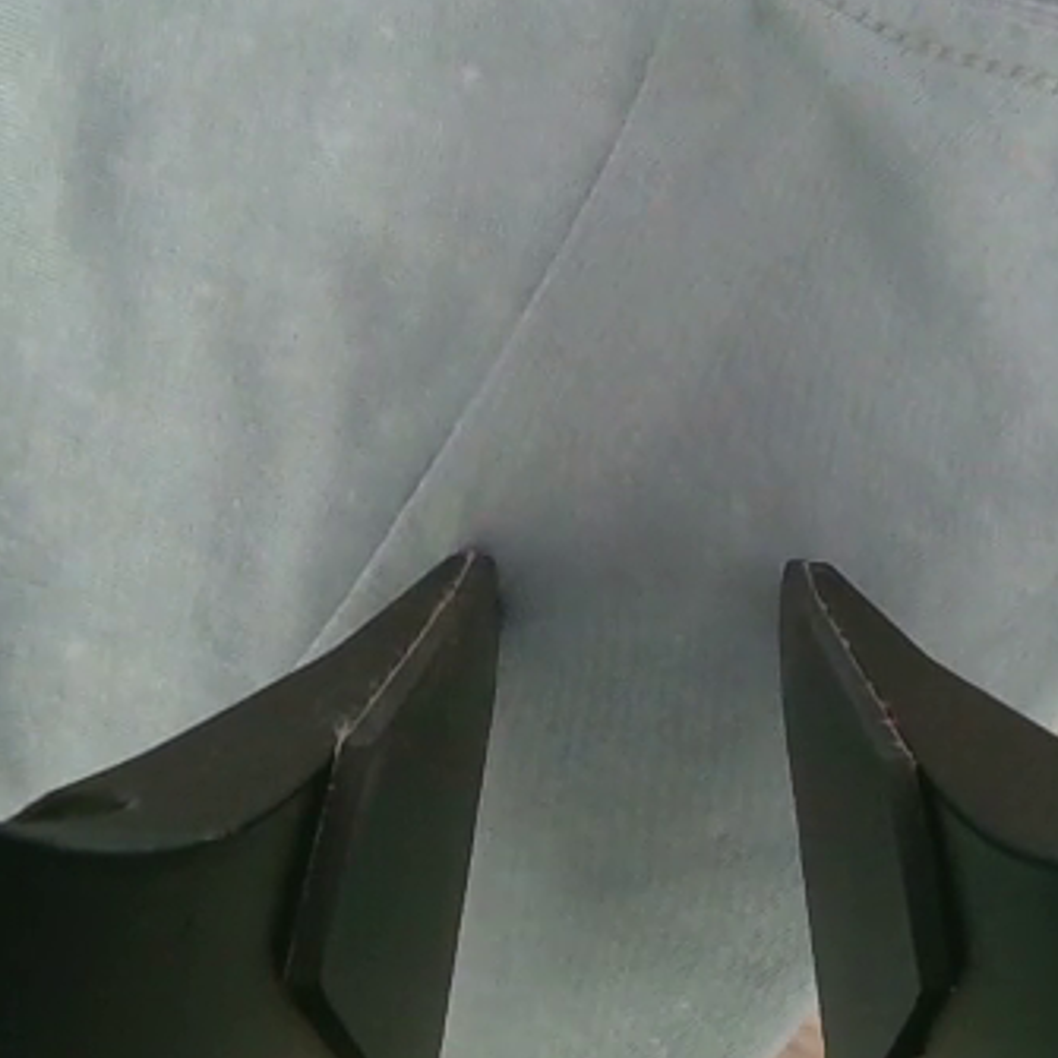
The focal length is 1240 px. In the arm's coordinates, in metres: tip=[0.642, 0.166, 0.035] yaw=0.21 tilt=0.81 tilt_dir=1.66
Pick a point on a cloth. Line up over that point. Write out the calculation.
Cloth: at (270, 90)
Where the gripper would land: (626, 579)
Gap right in the image ≈ -0.042 m
Gap up in the image ≈ 0.057 m
Image right, in the arm's axes = (cos(yaw), sin(yaw)) = (cos(0.21), sin(0.21)) = (0.978, 0.208)
Image up, in the arm's axes = (-sin(yaw), cos(yaw)) = (-0.208, 0.978)
Move = gap right × image right + gap up × image up = -0.042 × (0.978, 0.208) + 0.057 × (-0.208, 0.978) = (-0.053, 0.047) m
New position = tip + move = (0.642, 0.166) + (-0.053, 0.047) = (0.589, 0.213) m
Distance to move = √((-0.053)² + 0.047²) = 0.071 m
Lined up before the move (within 0.02 m)? 0.071 ≥ 0.02, so no
